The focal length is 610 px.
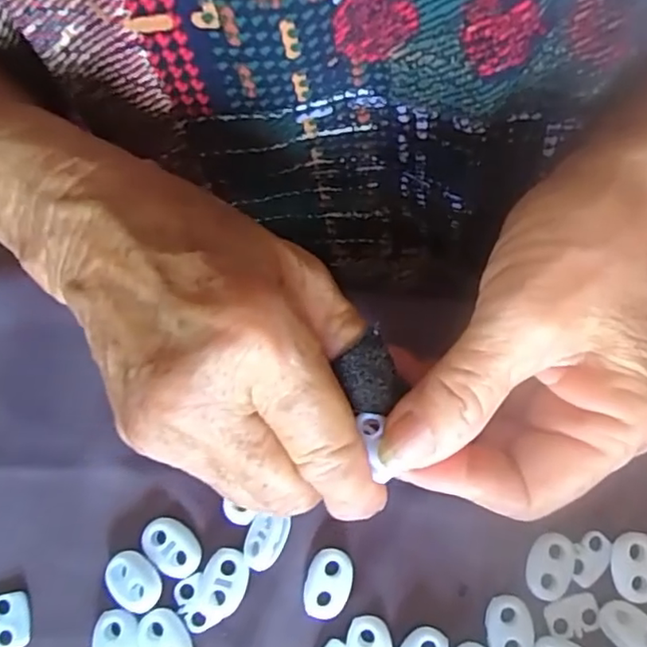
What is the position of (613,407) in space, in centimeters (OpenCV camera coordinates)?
(7.9, 2.3, 15.8)

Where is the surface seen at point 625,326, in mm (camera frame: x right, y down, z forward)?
(81, 1, 157)

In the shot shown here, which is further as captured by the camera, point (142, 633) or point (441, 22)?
point (142, 633)

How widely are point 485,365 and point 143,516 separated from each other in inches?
5.38

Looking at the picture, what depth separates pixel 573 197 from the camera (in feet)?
0.54

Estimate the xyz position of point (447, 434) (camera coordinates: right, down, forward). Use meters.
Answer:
(0.035, 0.031, 0.165)

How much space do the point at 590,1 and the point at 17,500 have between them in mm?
246

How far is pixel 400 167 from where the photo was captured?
235 mm

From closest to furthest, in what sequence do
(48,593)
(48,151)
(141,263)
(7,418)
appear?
(141,263) → (48,151) → (48,593) → (7,418)

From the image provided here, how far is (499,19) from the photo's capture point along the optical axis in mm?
171

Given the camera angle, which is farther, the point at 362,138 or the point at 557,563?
the point at 362,138

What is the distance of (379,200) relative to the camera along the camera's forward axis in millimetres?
255

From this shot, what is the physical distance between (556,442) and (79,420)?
0.560 feet

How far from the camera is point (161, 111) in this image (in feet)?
0.69

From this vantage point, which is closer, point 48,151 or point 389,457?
point 389,457

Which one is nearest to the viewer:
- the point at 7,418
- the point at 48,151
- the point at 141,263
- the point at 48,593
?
the point at 141,263

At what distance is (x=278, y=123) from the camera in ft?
0.70

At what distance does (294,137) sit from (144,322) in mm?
96

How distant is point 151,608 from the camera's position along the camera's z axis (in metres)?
0.20

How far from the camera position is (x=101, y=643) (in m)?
0.20

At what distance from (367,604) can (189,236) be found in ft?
0.44

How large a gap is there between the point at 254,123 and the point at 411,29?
0.06 metres

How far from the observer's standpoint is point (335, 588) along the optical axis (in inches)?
7.91
